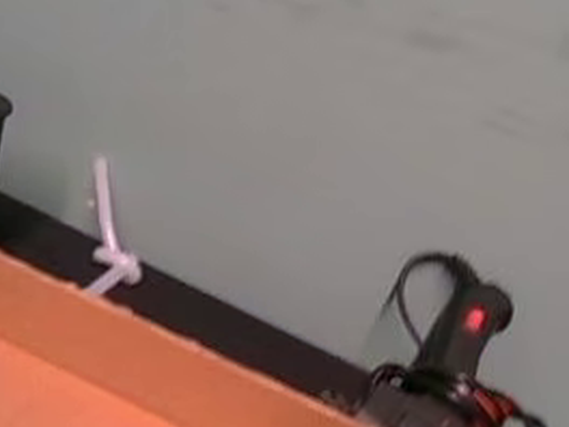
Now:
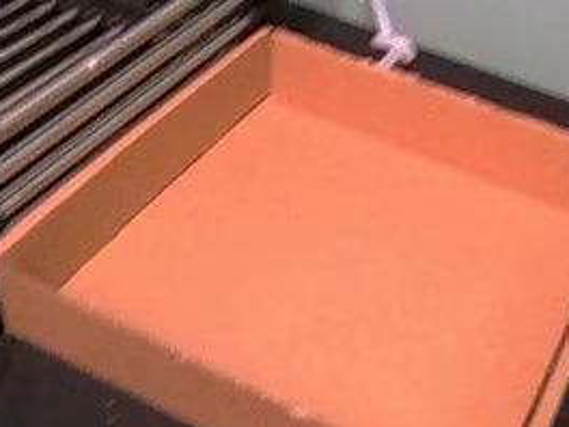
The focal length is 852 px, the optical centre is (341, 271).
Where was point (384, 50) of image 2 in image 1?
[107, 266]
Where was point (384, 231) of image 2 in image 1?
out of view
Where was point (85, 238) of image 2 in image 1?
out of view
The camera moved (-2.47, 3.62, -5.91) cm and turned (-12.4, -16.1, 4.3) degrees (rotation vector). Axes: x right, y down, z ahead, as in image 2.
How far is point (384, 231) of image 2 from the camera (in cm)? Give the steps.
Same point in image 1: out of view, so can't triangulate
Estimated depth ≈ 38.1 cm
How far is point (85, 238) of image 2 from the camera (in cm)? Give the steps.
Same point in image 1: out of view, so can't triangulate
Estimated depth ≈ 34.2 cm
